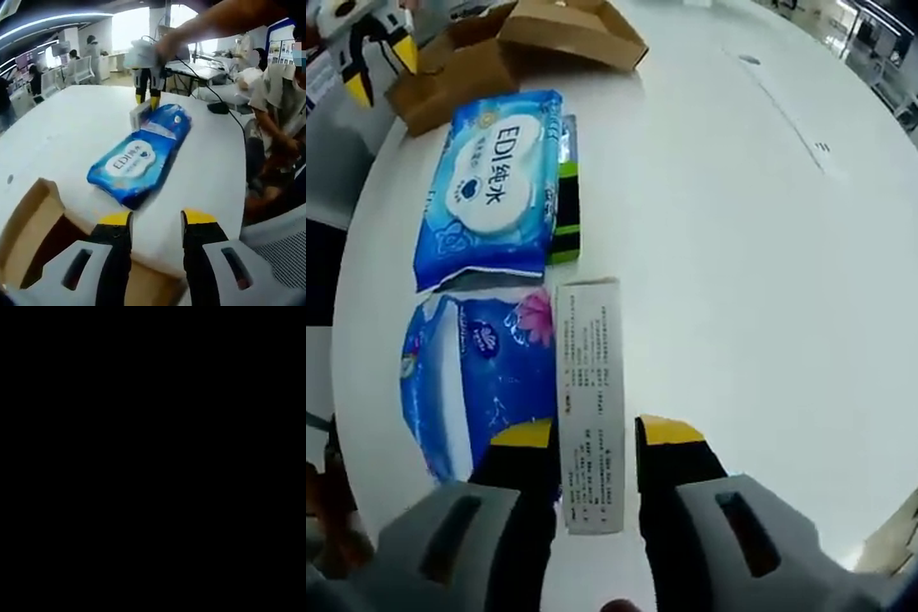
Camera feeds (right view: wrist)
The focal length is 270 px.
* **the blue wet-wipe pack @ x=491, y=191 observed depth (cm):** 16.0
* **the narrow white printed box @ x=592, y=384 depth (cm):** 10.0
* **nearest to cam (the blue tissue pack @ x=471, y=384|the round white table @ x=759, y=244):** blue tissue pack
